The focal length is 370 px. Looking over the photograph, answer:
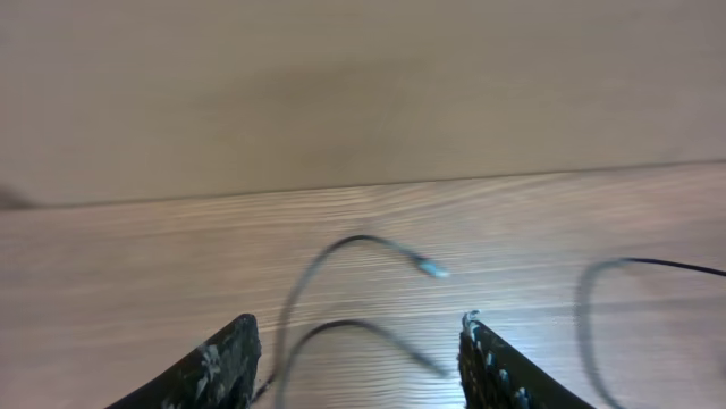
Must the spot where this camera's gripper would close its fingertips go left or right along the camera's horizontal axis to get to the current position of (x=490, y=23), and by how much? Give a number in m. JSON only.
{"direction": "right", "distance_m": 0.099}

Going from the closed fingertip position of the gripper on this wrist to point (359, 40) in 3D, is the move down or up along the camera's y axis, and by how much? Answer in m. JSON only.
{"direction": "up", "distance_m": 0.165}

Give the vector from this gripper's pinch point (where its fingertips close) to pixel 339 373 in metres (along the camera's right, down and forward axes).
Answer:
(-0.023, 0.133, 0.270)

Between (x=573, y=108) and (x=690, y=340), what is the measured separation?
0.25 meters

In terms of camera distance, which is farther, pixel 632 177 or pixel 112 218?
pixel 112 218

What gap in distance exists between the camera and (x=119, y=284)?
0.43m

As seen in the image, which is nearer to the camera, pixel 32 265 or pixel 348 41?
pixel 348 41

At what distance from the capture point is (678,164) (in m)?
0.45

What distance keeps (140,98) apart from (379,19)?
23.1 centimetres

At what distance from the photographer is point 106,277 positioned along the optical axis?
0.44 metres

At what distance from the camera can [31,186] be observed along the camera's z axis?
18.10 inches

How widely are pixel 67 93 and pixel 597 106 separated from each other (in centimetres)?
50.3

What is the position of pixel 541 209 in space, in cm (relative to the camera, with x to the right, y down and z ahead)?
(21.1, 0.6, 43.6)

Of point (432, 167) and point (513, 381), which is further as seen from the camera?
point (432, 167)

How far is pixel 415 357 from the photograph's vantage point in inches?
14.46

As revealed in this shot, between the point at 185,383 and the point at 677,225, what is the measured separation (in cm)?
52.3

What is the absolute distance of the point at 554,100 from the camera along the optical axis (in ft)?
1.17

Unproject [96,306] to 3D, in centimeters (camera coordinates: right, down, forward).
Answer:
(-30.7, 11.6, 42.0)

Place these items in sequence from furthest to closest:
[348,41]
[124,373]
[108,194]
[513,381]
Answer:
[108,194], [124,373], [348,41], [513,381]

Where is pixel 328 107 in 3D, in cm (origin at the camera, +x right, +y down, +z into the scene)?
(-3.4, -9.4, 35.6)

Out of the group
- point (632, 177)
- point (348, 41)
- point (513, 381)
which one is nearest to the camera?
point (513, 381)

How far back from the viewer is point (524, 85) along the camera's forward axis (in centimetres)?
33.9

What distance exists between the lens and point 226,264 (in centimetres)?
43.3

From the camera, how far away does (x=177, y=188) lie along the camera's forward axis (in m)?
0.47

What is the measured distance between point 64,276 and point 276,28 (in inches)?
15.83

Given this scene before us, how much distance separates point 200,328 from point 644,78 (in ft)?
1.66

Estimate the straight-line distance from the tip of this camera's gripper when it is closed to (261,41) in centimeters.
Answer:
26.8
